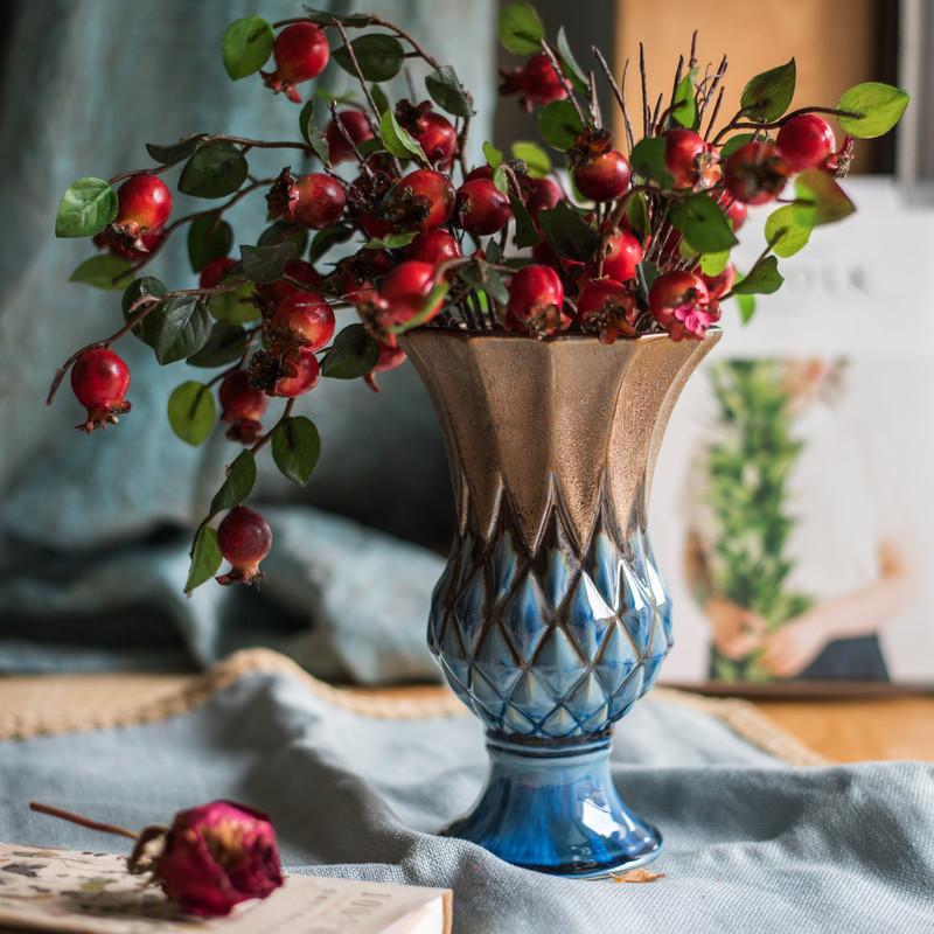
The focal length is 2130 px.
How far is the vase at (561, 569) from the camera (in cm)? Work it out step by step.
Edge pixels: (561, 337), (555, 873)
Actual size ~ 23.6 cm
Size in pixels = sqrt((561 - 555)**2 + (873 - 337)**2) = 536 px
Distance from the camera = focal length * actual size / size in pixels = 2130 * 23.6 / 536 = 93.8 cm
